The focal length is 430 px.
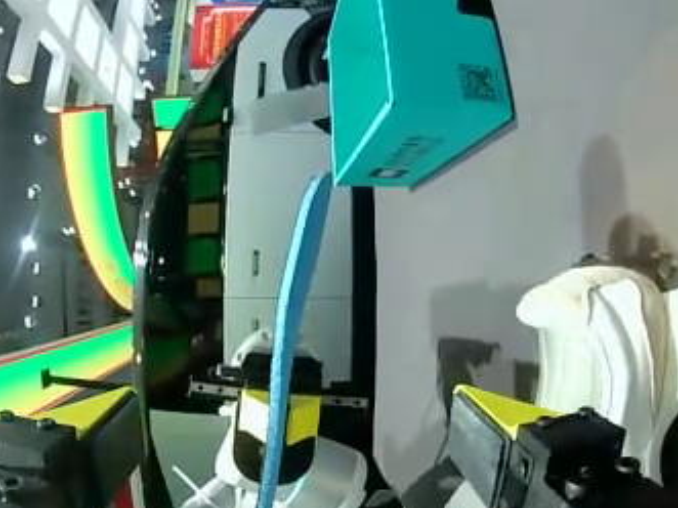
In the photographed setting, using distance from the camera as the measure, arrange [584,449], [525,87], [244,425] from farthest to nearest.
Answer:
[525,87] → [244,425] → [584,449]

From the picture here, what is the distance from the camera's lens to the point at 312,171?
8.865 feet

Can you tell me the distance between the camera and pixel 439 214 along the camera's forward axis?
64.6 centimetres

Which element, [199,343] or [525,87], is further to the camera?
[199,343]

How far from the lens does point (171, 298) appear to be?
263.8 cm

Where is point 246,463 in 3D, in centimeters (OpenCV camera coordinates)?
(-7.1, 17.1, 31.8)

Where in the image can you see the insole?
(291, 322)

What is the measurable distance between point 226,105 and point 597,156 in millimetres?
2707

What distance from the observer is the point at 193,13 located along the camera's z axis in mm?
6296

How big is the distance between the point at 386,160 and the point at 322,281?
216.6 cm

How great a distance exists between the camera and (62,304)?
6036mm

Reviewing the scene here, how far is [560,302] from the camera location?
212mm

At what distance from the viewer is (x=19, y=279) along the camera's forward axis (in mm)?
5138

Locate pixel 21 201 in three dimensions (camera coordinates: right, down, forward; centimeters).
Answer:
(-464.2, -74.7, 512.1)

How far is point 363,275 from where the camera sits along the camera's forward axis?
9.122ft

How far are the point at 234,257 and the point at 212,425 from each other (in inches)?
43.01

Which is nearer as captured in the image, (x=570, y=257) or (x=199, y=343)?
(x=570, y=257)

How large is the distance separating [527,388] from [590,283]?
0.235 meters
